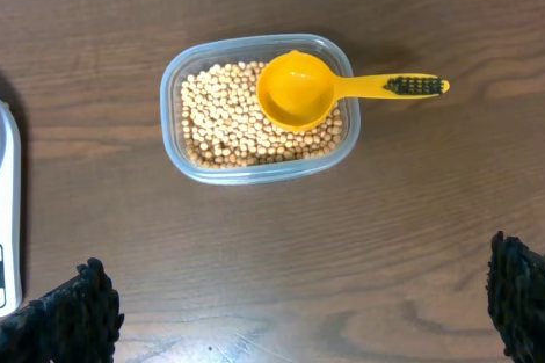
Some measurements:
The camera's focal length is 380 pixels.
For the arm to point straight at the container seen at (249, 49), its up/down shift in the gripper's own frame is 1.8 cm up.
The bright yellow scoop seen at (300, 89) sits 24.2 cm from the gripper's fingertips.
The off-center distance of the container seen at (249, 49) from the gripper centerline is 3.5 cm to the left.
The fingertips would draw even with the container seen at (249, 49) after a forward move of 25.6 cm.
